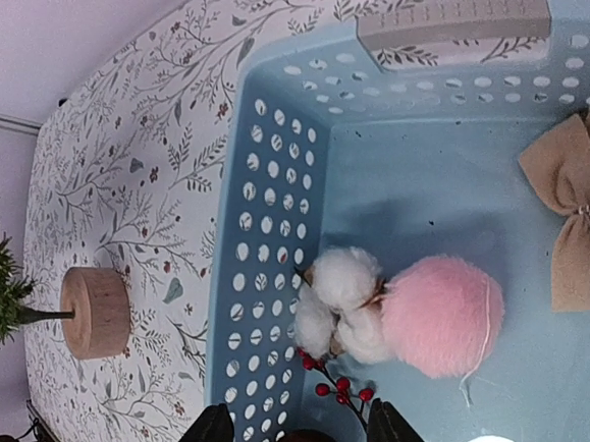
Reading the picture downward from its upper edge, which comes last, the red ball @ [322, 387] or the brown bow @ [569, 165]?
The red ball
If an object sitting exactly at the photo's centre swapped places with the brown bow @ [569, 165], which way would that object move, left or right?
Right
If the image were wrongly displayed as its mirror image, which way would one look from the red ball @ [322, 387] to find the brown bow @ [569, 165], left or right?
Left
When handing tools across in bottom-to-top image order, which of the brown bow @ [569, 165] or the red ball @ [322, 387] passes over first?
The red ball
